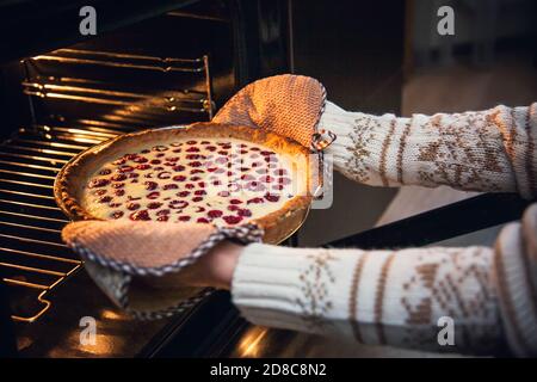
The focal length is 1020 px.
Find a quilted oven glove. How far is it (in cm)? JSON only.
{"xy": [148, 259], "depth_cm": 87.5}
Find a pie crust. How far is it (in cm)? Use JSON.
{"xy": [199, 130], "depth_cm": 121.2}
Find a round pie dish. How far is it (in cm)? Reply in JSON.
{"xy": [176, 142], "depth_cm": 122.6}
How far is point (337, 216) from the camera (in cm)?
166.5
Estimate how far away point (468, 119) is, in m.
1.107
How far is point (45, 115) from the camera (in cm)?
140.3
